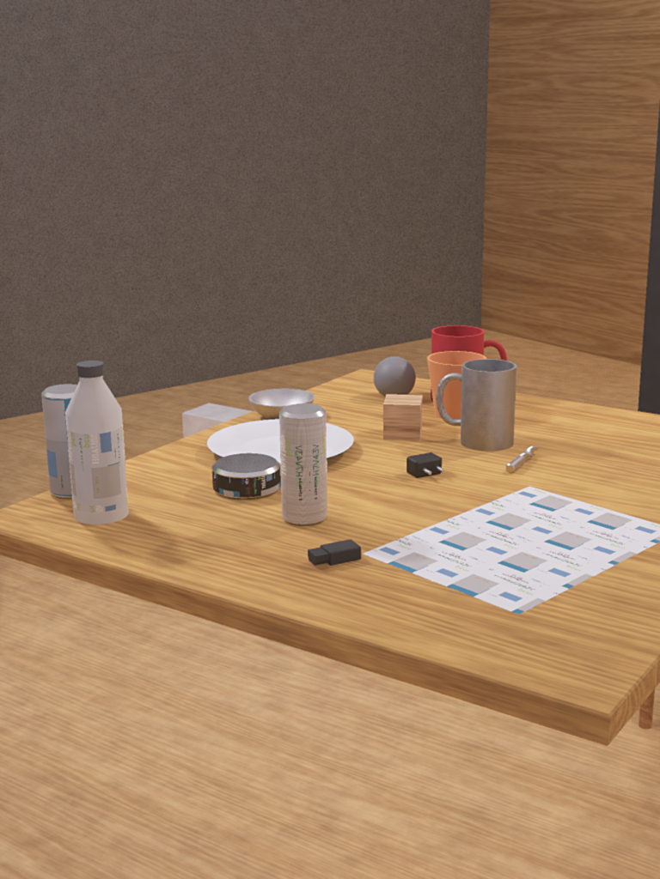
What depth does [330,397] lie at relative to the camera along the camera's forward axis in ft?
6.15

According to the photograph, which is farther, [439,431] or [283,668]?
[283,668]

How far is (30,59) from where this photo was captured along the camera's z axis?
4.50 meters

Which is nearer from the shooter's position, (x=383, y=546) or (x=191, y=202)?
(x=383, y=546)

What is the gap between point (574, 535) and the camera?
4.335ft

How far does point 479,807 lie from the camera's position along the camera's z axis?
2257 mm

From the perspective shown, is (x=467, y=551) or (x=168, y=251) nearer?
(x=467, y=551)

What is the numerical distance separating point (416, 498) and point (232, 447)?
0.30 m

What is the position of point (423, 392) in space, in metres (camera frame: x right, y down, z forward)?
(0.150, -0.075, 1.898)

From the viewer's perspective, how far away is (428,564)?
1249 mm

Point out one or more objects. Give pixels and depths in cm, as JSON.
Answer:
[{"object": "plug", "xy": [335, 553], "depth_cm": 124.5}, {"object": "mug", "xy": [484, 403], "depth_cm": 159.0}]

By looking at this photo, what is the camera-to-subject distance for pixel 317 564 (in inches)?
49.02

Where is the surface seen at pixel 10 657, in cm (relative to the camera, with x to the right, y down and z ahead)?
(-76.9, 52.7, 284.8)

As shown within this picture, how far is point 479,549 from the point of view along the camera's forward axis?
128.5cm

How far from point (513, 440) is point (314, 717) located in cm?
115.6

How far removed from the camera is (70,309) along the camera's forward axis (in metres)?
4.84

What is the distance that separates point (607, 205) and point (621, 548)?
4.46 metres

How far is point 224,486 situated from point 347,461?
206mm
